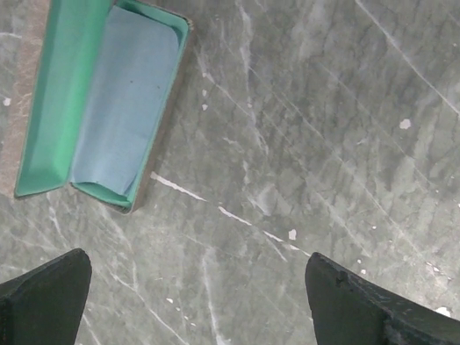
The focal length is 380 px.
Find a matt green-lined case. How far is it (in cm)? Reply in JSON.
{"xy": [115, 47], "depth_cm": 28.9}
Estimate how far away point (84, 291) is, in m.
0.144
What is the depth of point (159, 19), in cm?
28.5
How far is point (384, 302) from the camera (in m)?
0.093
